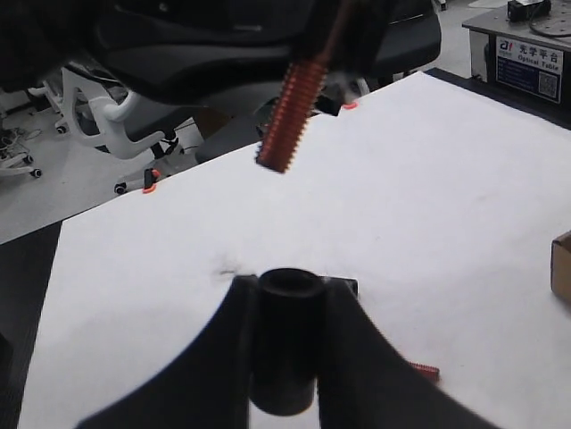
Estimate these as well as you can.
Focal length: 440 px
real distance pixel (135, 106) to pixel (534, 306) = 163.9 cm
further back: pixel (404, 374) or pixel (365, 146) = pixel (365, 146)
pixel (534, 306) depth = 31.0 cm
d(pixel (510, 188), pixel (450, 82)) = 25.9 cm
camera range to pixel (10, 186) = 237.2 cm
